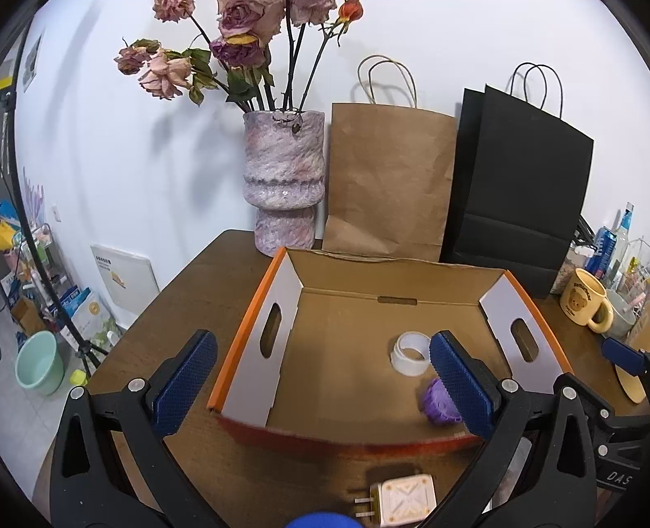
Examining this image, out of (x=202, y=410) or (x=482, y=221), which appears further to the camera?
(x=482, y=221)

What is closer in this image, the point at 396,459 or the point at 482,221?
the point at 396,459

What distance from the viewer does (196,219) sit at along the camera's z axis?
1.757ft

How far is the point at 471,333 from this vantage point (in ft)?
0.945

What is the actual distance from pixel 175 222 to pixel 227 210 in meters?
0.173

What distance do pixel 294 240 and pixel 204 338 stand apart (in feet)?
1.031

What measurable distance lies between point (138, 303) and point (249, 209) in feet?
2.256

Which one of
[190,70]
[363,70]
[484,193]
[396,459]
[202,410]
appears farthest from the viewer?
[363,70]

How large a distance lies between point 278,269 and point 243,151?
29.1 cm

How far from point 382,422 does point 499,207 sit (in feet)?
1.069

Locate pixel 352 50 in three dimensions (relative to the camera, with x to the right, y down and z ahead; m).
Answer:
(0.047, -0.354, 0.306)

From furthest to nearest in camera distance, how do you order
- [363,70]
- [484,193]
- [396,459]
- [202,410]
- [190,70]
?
1. [363,70]
2. [484,193]
3. [190,70]
4. [202,410]
5. [396,459]

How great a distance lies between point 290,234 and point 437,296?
0.241m

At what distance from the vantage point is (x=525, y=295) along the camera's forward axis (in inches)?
9.81

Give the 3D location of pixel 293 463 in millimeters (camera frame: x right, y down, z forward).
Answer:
(-25, 164, 157)

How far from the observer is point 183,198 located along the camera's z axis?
0.513 m

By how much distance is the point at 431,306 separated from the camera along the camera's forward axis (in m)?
0.333

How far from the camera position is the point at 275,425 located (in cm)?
18.5

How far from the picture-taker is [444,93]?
317 millimetres

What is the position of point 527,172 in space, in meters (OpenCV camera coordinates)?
(0.303, -0.134, 0.266)

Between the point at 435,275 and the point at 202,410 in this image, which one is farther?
the point at 435,275

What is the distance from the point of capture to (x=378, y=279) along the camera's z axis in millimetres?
327

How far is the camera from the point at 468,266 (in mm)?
302
